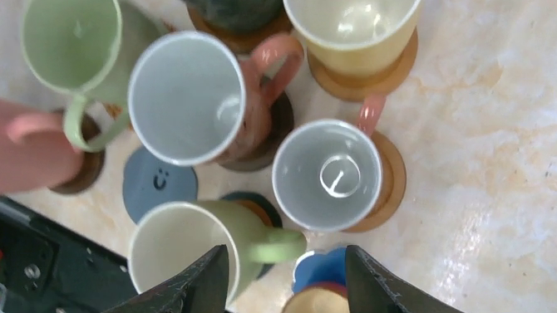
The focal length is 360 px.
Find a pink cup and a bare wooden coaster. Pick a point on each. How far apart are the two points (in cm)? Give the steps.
Pink cup: at (10, 155), depth ≈ 27.5 cm
Bare wooden coaster: at (390, 198), depth ≈ 29.8 cm
Difference across the image ≈ 30.1 cm
Depth difference = 29.8 - 27.5 = 2.3 cm
Total distance = √(difference across the image² + depth difference²) = √(30.1² + 2.3²) = 30.2 cm
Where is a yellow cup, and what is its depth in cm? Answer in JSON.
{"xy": [356, 32], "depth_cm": 30.2}
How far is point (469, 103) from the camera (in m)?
0.29
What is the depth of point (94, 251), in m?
0.38
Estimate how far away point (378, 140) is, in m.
0.30
